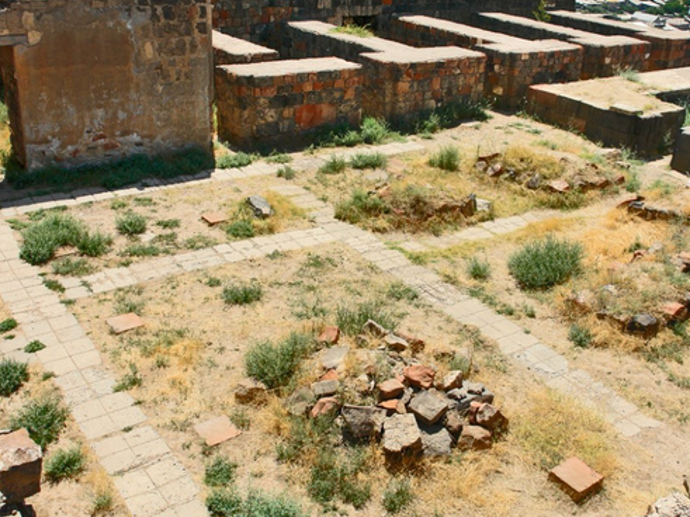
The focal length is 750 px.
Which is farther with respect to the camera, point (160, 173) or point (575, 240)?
point (160, 173)

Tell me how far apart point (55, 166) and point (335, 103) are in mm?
4191

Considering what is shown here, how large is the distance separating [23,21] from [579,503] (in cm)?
796

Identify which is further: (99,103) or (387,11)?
(387,11)

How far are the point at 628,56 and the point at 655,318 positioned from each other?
1017 cm

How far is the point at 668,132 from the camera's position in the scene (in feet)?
39.5

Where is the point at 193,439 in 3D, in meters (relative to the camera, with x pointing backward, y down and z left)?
(-5.37, 1.27, 1.06)

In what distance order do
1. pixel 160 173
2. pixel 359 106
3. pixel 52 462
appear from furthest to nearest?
pixel 359 106 > pixel 160 173 > pixel 52 462

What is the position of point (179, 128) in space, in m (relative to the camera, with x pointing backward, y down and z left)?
(-10.46, -1.81, 2.30)

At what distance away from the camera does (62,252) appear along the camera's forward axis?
8.01 m

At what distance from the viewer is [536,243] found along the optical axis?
8.11m

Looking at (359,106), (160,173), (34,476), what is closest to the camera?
(34,476)

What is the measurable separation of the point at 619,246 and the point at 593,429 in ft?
10.6

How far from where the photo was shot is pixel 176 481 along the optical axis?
4.99m

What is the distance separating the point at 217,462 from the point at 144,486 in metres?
0.48

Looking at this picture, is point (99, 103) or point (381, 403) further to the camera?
point (99, 103)

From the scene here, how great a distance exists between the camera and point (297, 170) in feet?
34.7

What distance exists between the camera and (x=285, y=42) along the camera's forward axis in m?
14.4

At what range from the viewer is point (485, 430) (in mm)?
5317

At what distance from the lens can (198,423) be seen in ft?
18.0

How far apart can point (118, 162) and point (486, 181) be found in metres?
5.02

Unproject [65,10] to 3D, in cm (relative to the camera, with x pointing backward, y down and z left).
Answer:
(-908, -299, 335)

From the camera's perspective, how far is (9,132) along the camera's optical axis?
11.5 metres
